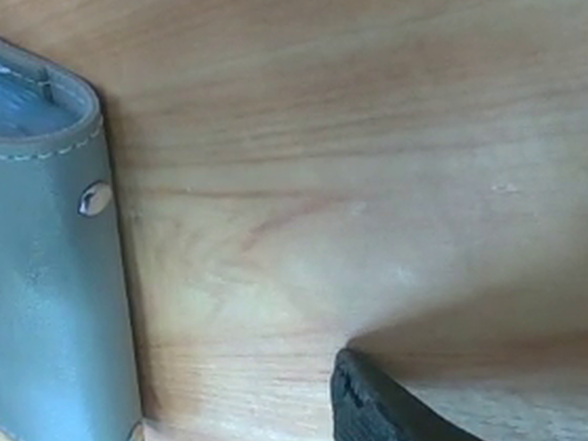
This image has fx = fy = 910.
point <486, 43> ↔ point <15, 17> distance (inches) = 3.4
more distant: point <15, 17> or point <486, 43> = point <15, 17>
point <555, 269> camera depth (inches) = 4.4
distance point <555, 269> to point <349, 38> (inches) = 1.4
point <561, 30> distance from point <376, 108> (inches) = 1.0
point <561, 30> observed depth (inches) = 3.7
more distant of point <47, 343> / point <349, 38> = point <47, 343>
